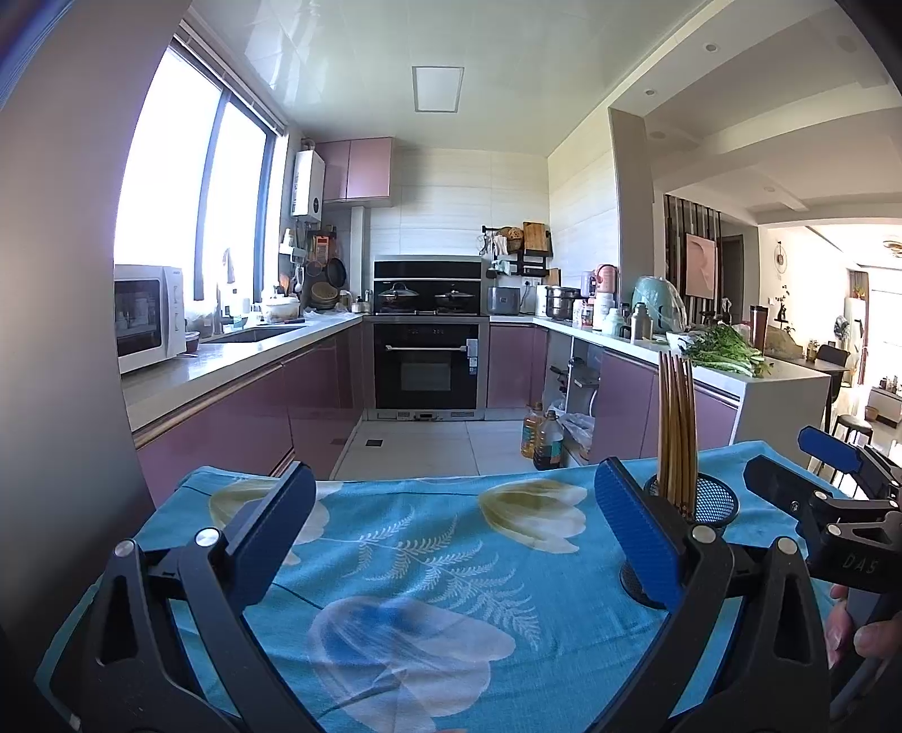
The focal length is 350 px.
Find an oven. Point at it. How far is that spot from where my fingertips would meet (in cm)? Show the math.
Where the fingertips would meet: pixel (453, 454), depth ≈ 13.1 cm
Oven: pixel (430, 367), depth ≈ 249.4 cm
Forward = object depth − fingertip depth = 249.4 − 13.1 = 236.3 cm
Right of the fingertips ≈ -17.1 cm
Down from the fingertips ≈ -0.7 cm
Straight-line distance = √(forward² + right² + down²) = √(236.3² + (-17.1)² + (-0.7)²) = 236.9 cm
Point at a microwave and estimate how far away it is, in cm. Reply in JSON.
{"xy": [161, 306], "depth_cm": 61.6}
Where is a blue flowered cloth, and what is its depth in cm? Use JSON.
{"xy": [421, 604], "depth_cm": 23.2}
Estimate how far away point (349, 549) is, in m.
0.289
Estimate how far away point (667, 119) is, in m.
1.649
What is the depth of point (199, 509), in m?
0.295
